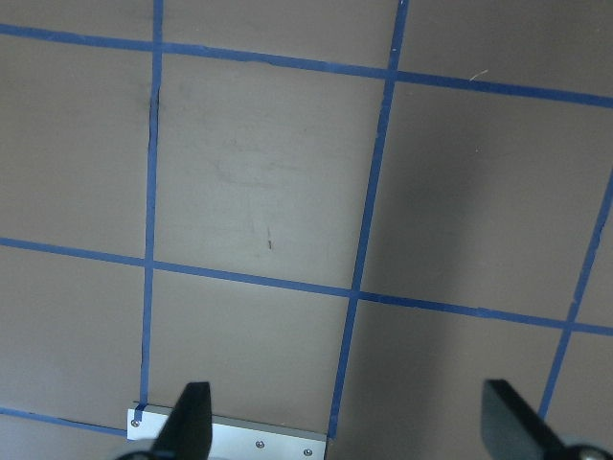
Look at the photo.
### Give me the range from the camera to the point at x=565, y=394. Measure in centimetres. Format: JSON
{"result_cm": 51.1}

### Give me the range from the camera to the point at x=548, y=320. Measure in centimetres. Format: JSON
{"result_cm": 49.1}

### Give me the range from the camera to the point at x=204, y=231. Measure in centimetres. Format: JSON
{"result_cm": 49.8}

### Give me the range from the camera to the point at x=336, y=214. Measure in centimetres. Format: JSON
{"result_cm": 48.1}

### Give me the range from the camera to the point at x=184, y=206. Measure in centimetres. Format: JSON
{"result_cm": 49.3}

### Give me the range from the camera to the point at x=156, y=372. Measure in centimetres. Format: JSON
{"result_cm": 54.8}

